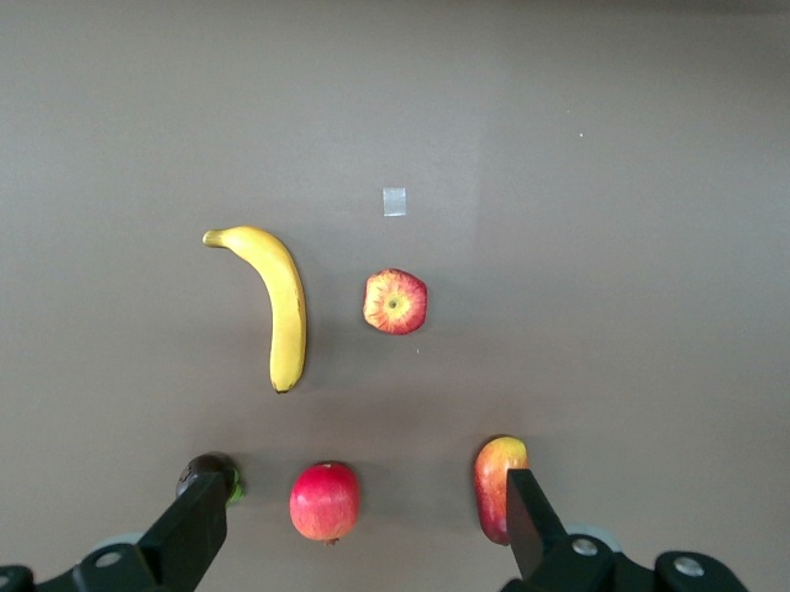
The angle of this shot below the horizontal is 84 deg.
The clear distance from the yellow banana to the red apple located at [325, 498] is 0.09 m.
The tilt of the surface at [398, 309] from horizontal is 6 deg.
